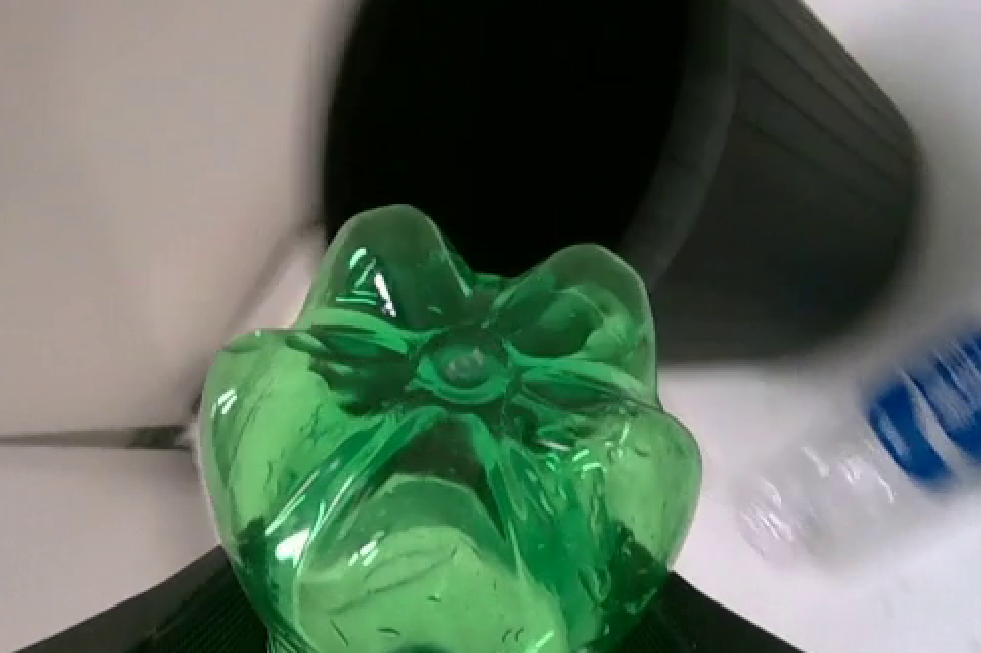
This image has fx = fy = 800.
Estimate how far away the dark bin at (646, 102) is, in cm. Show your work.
Actual span ≈ 31.1 cm
Edge pixels: (353, 25), (911, 220)
Span in the image = √((911 − 353)² + (220 − 25)²) = 591 px
Distance = focal length × actual span ÷ span in the image = 800 × 31.1 ÷ 591 = 42.1 cm
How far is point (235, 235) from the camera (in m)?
0.88
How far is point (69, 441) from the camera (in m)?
1.10
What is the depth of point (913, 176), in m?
0.41
